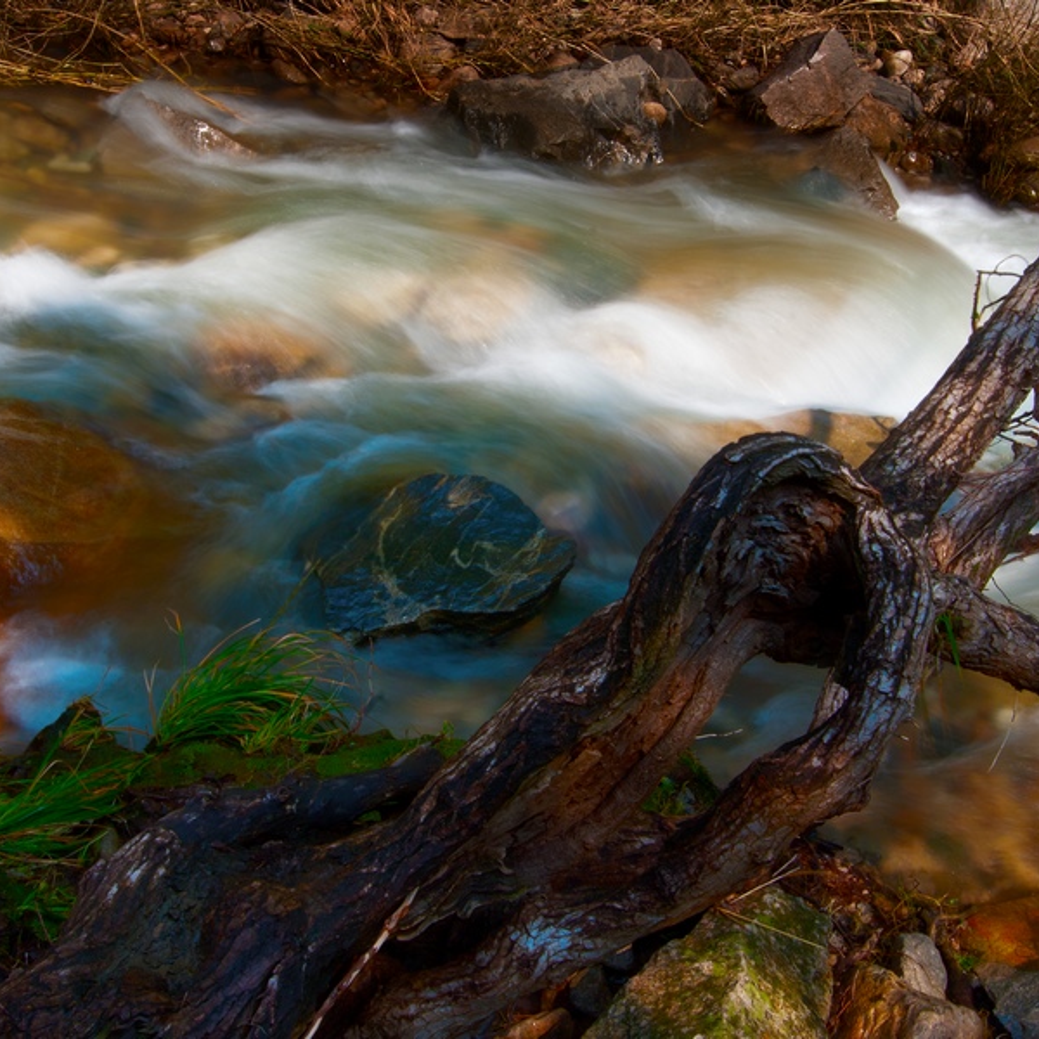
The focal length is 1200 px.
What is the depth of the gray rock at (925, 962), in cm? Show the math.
Edges: (922, 933), (922, 994)
Physical size ≈ 16.0 cm
Size in pixels = 994 − 933 = 61 px
Distance = focal length × physical size / size in pixels = 1200 × 16.0 / 61 = 314.8 cm
